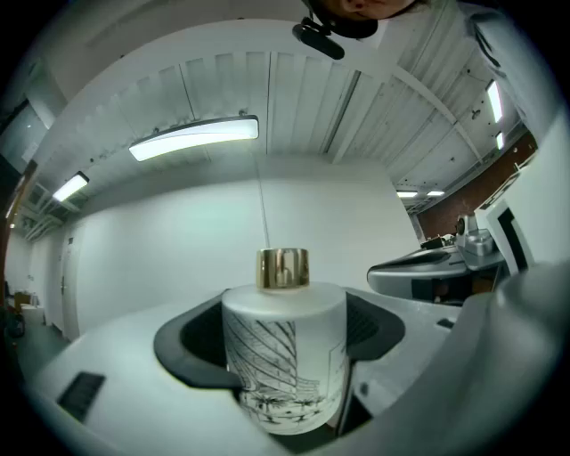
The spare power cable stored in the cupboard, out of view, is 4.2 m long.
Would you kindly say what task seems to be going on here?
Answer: Gripping or handling a bottle
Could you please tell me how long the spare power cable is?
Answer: 4.2 m
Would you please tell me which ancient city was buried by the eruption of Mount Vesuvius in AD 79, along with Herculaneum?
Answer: Pompeii
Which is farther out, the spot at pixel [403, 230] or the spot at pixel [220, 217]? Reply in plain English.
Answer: Of the spot at pixel [403, 230] and the spot at pixel [220, 217], the camera is farther from the spot at pixel [403, 230].
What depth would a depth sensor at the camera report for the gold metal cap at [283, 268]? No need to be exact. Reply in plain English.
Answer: The distance between the lens and the gold metal cap at [283, 268] is 0.1 meters.
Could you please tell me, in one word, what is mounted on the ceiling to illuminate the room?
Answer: Lights
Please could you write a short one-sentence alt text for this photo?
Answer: A fisheye view of a frosted container with a shiny gold top in a white-walled indoor space.
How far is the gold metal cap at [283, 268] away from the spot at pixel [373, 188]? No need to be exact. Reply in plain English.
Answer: The estimated distance from the spot at pixel [373, 188] to the gold metal cap at [283, 268] is 2.1 meters.
